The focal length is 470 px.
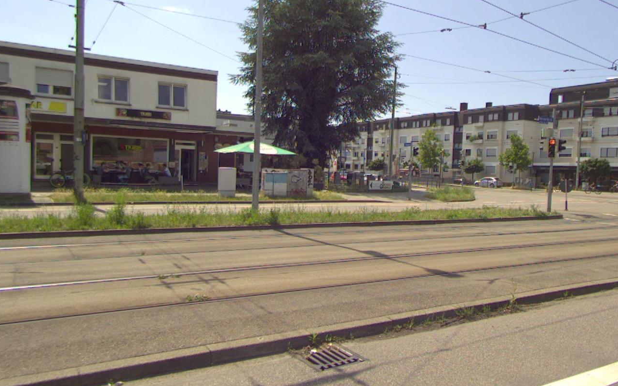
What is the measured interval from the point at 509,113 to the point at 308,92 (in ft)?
160

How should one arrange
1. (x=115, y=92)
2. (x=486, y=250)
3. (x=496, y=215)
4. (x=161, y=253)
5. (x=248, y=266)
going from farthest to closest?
(x=115, y=92)
(x=496, y=215)
(x=486, y=250)
(x=161, y=253)
(x=248, y=266)

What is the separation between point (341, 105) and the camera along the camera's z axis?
128 ft

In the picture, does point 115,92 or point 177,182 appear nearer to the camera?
point 177,182

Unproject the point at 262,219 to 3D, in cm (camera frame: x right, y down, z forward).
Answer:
(-117, 62, 1184)

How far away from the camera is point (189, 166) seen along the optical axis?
116 ft

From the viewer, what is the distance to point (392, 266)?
735 centimetres

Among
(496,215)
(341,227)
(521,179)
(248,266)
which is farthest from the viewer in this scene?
(521,179)

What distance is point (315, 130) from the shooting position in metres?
39.5

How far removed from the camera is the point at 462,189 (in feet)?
112

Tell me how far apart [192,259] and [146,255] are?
2.65ft

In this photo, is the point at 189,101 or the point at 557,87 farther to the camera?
the point at 557,87

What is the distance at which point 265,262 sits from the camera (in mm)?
7379

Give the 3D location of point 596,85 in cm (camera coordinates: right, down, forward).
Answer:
(4275, -1549, 7132)

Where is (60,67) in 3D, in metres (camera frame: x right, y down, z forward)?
(-13.01, -6.32, 24.53)

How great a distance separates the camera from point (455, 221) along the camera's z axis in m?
14.4

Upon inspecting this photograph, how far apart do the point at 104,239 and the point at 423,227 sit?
25.1 feet

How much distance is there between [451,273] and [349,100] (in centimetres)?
3225

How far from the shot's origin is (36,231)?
9.14 metres

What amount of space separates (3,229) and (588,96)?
77.5 metres

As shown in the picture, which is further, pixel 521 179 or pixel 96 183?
pixel 521 179

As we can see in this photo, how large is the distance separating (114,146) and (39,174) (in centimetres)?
676

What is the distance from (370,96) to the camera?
40031mm
